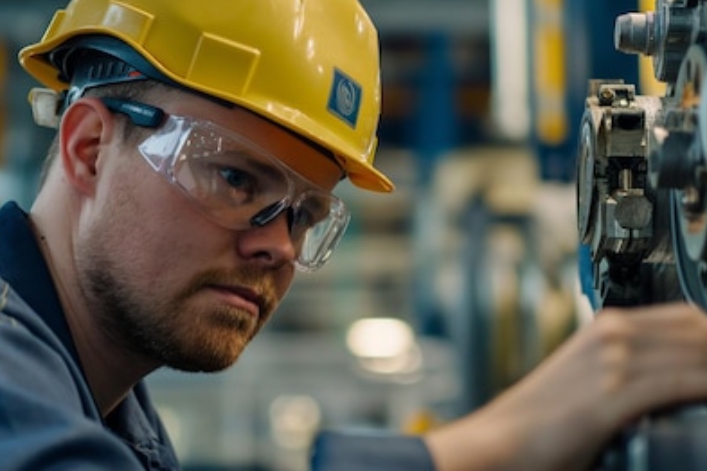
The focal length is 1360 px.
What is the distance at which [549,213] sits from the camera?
476 cm

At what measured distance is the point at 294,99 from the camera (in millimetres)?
1798

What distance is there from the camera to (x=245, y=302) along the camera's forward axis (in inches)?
69.1

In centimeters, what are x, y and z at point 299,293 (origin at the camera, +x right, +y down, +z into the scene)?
(-44, 48, 1108)

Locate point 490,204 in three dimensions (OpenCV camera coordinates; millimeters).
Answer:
(598, -137, 6018)

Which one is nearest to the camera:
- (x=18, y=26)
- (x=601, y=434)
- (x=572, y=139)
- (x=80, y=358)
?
(x=601, y=434)

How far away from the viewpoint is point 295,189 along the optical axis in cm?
176

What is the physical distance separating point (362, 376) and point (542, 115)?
5557mm

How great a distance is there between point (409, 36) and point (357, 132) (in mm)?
7503

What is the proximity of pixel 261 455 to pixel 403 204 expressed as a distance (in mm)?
2403

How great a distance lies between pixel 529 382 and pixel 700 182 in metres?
0.28

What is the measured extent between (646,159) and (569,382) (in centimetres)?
48

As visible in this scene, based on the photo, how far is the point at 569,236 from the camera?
481 cm

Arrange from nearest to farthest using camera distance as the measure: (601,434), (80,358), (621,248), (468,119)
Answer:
(601,434)
(621,248)
(80,358)
(468,119)

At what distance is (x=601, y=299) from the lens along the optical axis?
1.63 metres

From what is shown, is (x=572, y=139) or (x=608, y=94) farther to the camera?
(x=572, y=139)

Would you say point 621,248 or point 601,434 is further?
point 621,248

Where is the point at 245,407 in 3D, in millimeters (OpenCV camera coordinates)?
(-752, 1199, 9462)

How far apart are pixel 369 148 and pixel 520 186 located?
452 centimetres

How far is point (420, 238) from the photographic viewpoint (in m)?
9.25

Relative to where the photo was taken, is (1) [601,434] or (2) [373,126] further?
(2) [373,126]

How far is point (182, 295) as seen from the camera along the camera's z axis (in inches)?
68.0

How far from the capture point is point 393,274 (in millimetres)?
11223
